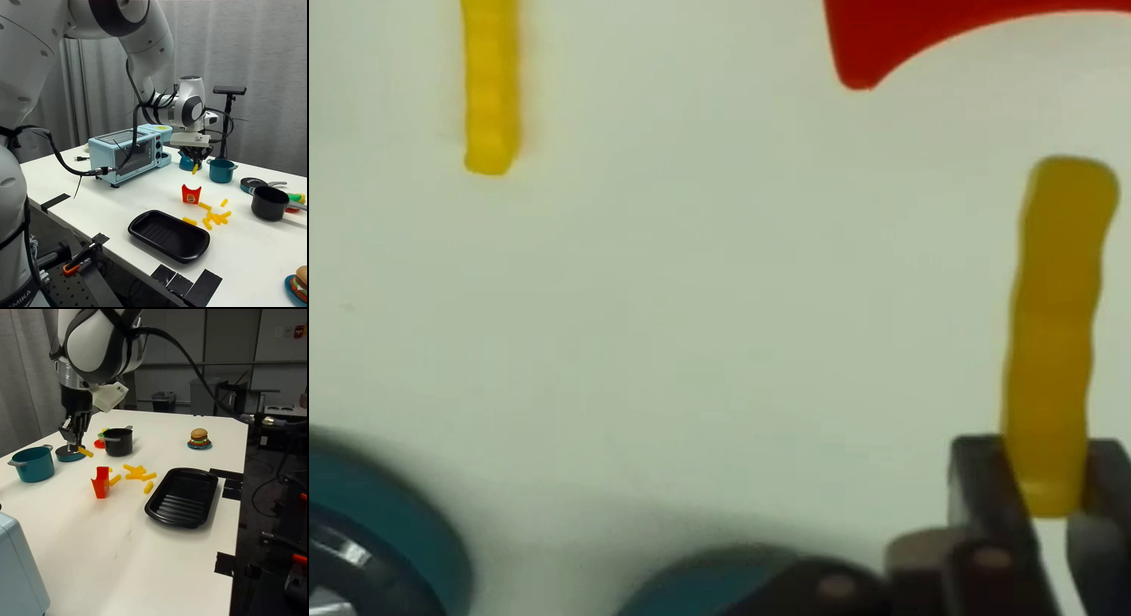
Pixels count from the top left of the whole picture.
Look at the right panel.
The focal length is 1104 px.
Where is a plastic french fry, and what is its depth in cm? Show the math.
Pixel: (1059, 315)
Edges: (1008, 331), (1093, 342)
Apparent size = √((1093 - 1008)² + (342 - 331)²) = 86 px
Real size ≈ 1.2 cm
Depth = focal length · real size / apparent size = 1104 · 1.2 / 86 = 15.4 cm
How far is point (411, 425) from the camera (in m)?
0.355
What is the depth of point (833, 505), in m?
0.364
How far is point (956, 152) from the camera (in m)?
0.290
